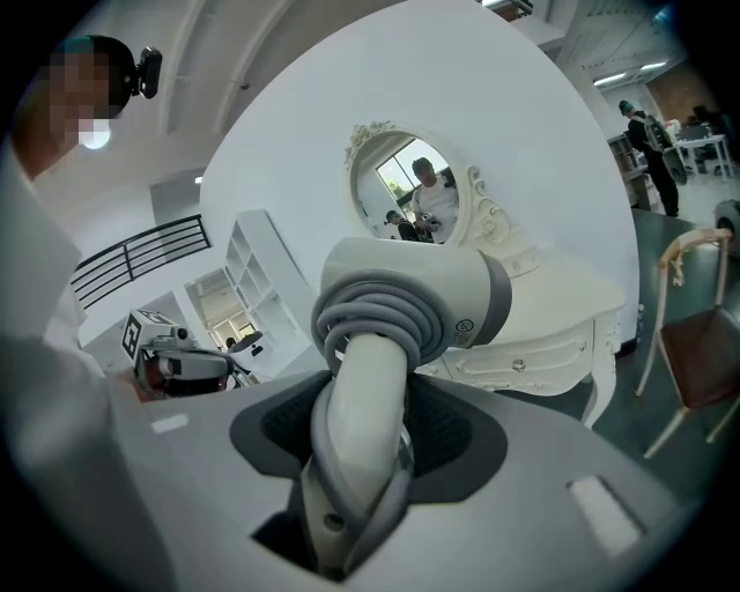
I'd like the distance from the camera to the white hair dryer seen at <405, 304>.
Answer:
Somewhere near 0.090 m.
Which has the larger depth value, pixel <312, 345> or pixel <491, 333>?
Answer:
Farther: pixel <312, 345>
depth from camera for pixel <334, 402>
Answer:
Depth: 0.075 m.
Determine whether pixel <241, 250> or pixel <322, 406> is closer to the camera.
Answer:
Looks like pixel <322, 406>.
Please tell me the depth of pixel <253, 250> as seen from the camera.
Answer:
Roughly 1.141 m.
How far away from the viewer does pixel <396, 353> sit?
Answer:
Its depth is about 0.087 m.
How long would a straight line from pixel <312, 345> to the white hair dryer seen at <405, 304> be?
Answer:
Just about 1.333 m.
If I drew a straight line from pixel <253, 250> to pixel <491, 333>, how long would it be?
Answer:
roughly 1.446 m
